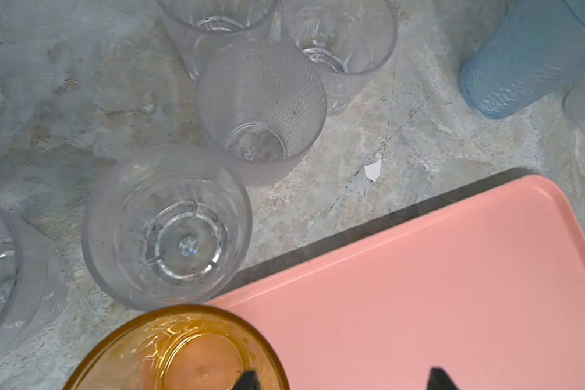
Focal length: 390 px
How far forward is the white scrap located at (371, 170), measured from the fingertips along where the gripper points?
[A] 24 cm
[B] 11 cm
[A]
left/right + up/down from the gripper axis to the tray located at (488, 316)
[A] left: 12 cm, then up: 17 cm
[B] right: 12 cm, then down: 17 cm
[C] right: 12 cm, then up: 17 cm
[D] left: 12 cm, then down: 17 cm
[B]
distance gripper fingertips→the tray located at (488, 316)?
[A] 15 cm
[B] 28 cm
[B]
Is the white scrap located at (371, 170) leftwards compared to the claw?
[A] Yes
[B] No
[B]
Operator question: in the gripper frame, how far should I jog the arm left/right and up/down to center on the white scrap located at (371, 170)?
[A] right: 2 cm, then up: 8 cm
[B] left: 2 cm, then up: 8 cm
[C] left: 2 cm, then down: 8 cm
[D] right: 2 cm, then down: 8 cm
[D]
